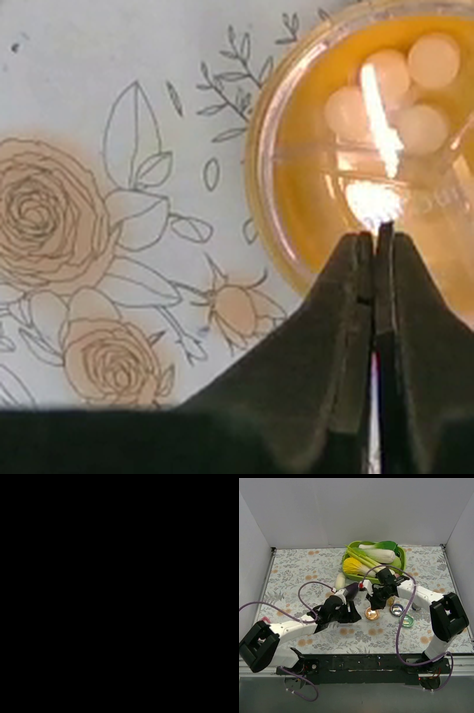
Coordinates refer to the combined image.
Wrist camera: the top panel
1. Work out how far the orange dish at (x=444, y=159) is from the camera's viewpoint. (in mm)
175
2. I'd like to know how much farther the surface at (x=19, y=22) is than the surface at (x=337, y=73) from where the camera is. (in mm)
37
3. How much distance separates the camera from the surface at (x=405, y=332)? (in mm)
99
4. How do the surface at (x=398, y=218) and the surface at (x=15, y=267) compare, which is closer to the camera?
surface at (x=398, y=218)
